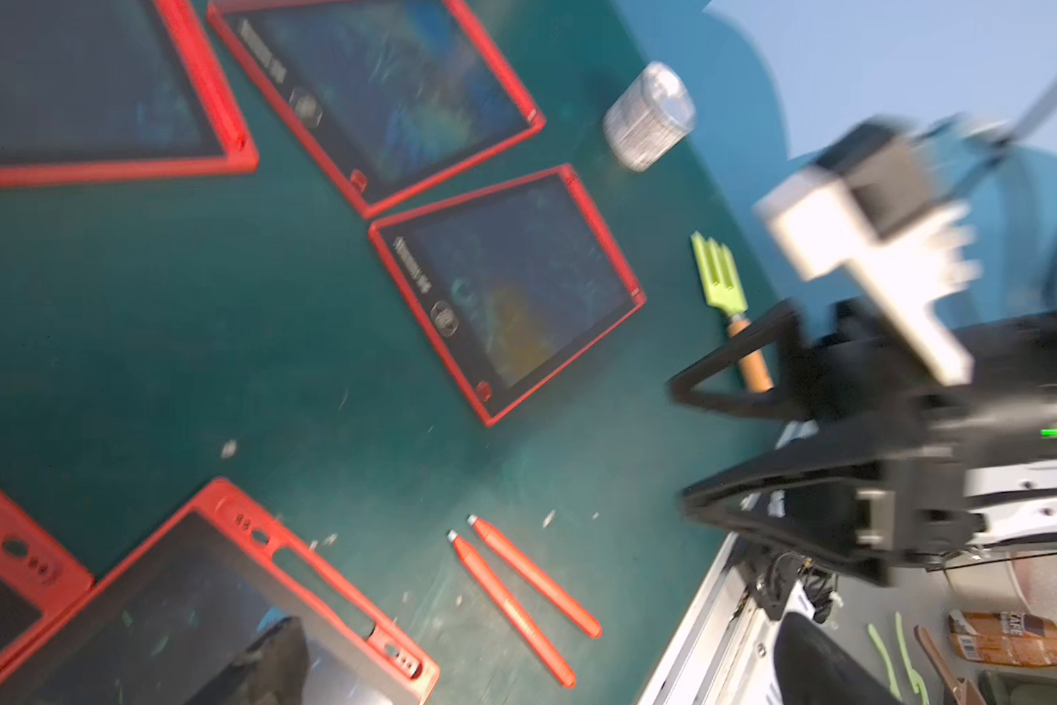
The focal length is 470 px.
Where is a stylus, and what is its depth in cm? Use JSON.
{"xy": [487, 532], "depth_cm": 28.0}
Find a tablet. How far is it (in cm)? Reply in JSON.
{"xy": [505, 262], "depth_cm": 35.1}
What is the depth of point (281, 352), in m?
0.244
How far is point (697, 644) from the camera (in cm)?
35.0
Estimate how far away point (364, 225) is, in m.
0.293
